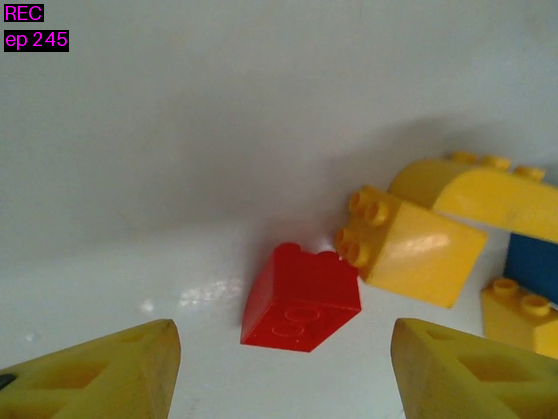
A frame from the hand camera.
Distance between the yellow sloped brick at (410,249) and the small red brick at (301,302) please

42 millimetres

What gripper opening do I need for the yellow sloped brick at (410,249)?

31 millimetres

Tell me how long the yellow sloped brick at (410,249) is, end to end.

49 millimetres

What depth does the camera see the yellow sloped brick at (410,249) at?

118 millimetres

